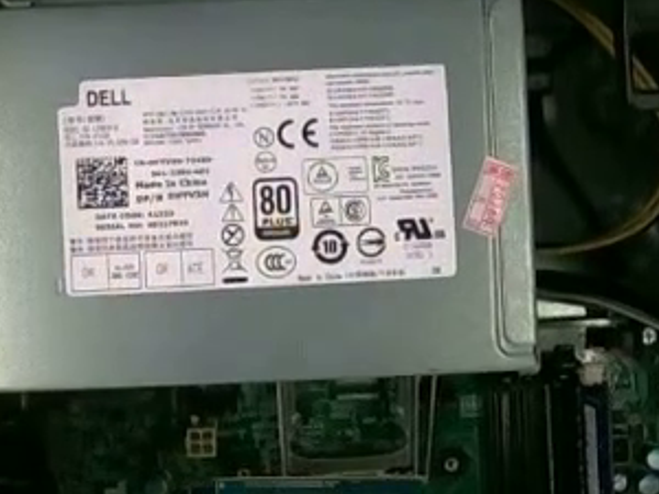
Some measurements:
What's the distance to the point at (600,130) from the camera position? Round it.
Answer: 34 cm.
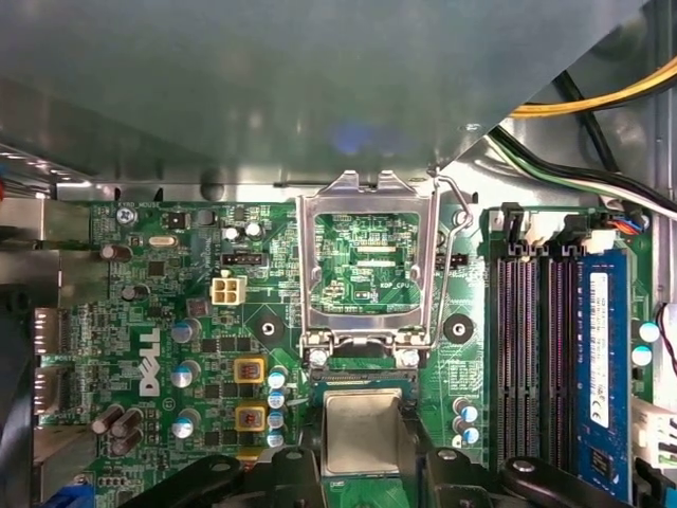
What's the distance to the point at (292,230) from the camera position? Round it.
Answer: 17 cm.
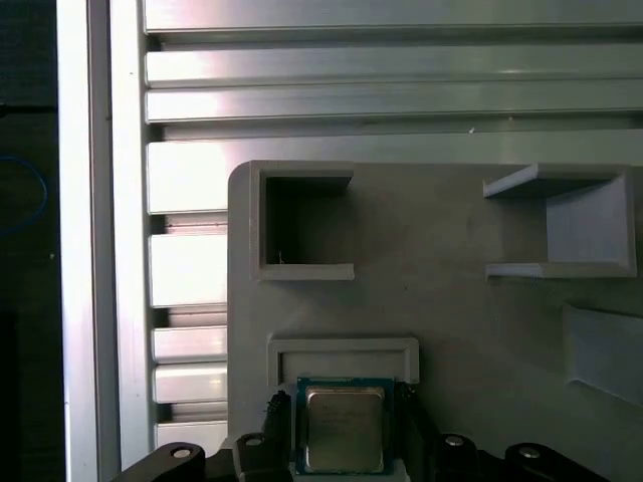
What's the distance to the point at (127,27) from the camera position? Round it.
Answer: 17 cm.
